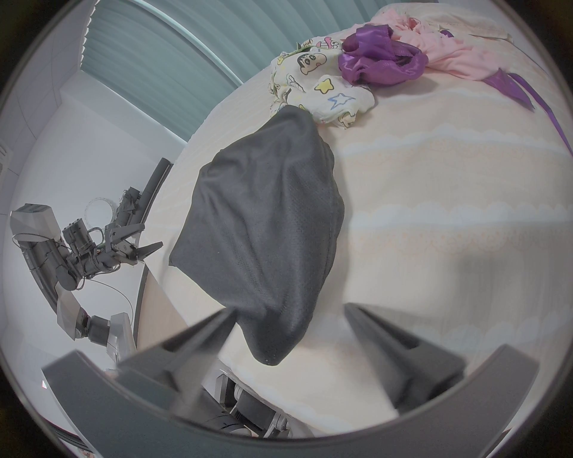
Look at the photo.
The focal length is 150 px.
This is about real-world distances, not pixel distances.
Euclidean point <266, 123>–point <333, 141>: 4.3 in
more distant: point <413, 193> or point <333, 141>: point <333, 141>
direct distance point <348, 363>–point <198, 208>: 11.3 in
